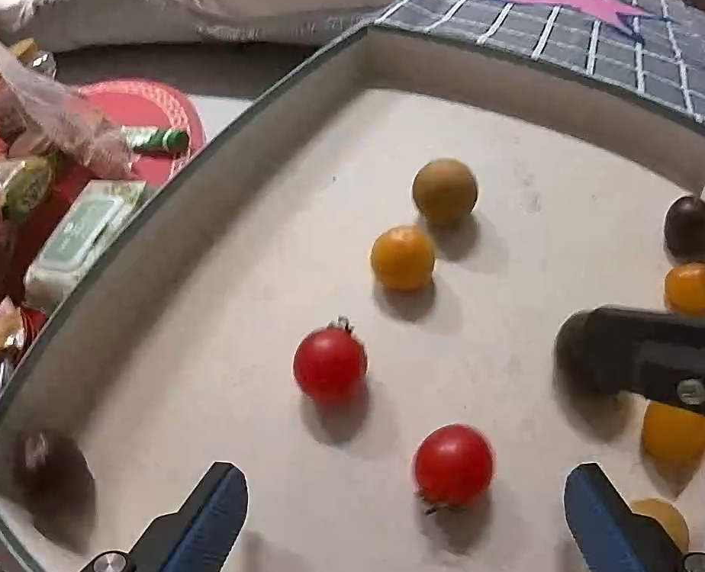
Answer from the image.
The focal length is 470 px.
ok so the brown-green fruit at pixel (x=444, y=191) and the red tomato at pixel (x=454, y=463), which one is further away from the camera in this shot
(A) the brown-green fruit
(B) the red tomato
(A) the brown-green fruit
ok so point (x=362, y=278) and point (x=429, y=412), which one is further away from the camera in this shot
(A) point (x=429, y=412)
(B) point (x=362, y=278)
(B) point (x=362, y=278)
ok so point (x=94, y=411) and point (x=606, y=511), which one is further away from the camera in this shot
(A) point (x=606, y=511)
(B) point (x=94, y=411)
(B) point (x=94, y=411)
